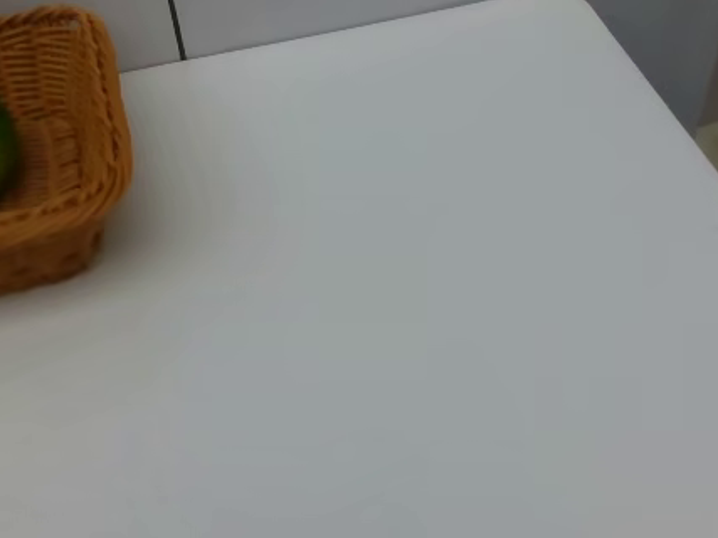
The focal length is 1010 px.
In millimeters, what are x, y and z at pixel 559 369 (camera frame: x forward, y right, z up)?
(481, 94, -47)

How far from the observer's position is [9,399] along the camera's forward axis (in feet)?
1.59

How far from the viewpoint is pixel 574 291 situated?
1.693ft

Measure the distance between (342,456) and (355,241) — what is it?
0.469ft

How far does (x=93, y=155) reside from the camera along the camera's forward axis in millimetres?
558

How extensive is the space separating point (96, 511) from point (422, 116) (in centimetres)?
31.9

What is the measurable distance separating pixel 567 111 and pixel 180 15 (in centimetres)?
25.7

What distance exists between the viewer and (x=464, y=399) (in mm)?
470

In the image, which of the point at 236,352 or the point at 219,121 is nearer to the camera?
the point at 236,352

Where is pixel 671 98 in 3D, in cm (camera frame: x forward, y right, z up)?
(84.7, 25.4, 13.8)

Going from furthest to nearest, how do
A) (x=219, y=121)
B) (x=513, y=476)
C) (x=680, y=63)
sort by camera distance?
1. (x=680, y=63)
2. (x=219, y=121)
3. (x=513, y=476)

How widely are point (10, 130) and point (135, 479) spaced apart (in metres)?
0.23

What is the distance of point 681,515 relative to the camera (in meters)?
0.42

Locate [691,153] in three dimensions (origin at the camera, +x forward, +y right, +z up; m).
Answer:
(0.590, 0.188, 0.065)

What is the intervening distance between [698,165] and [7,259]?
1.239 ft

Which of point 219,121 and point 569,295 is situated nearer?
point 569,295

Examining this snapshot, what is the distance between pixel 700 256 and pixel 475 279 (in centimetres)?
11.5

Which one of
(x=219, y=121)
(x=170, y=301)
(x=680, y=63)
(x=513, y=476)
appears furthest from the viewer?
(x=680, y=63)

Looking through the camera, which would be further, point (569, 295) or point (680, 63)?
point (680, 63)

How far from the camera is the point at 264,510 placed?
0.43 m

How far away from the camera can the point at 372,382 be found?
1.578 feet

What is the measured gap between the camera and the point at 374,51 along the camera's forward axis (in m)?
0.69

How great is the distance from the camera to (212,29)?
0.68 m
